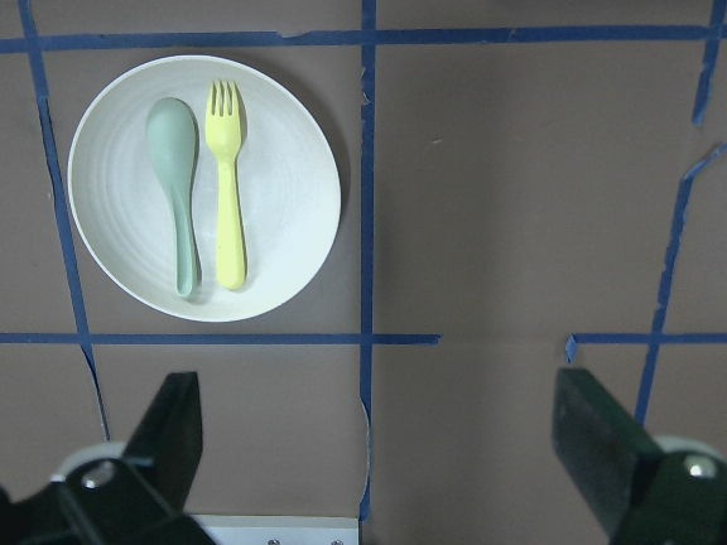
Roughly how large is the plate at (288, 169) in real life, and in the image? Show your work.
Physical size ≈ 19.6 cm
Edge pixels: (68, 188), (338, 188)
Size in pixels = 338 - 68 = 270 px
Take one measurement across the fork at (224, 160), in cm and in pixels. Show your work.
Physical size ≈ 15.6 cm
Edge pixels: (222, 81), (228, 287)
Size in pixels = √((228 - 222)² + (287 - 81)²) = 206 px
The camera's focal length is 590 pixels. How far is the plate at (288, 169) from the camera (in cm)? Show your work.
Distance = focal length · physical size / size in pixels = 590 · 19.6 / 270 = 42.8 cm
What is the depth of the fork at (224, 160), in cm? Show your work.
Distance = focal length · physical size / size in pixels = 590 · 15.6 / 206 = 44.7 cm
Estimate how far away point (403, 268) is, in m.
0.470
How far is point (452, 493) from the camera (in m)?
0.544
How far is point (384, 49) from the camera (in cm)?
41.4
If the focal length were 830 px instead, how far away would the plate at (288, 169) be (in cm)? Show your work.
Distance = focal length · physical size / size in pixels = 830 · 19.6 / 270 = 60.3 cm
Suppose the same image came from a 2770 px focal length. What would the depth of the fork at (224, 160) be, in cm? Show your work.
Distance = focal length · physical size / size in pixels = 2770 · 15.6 / 206 = 209.8 cm
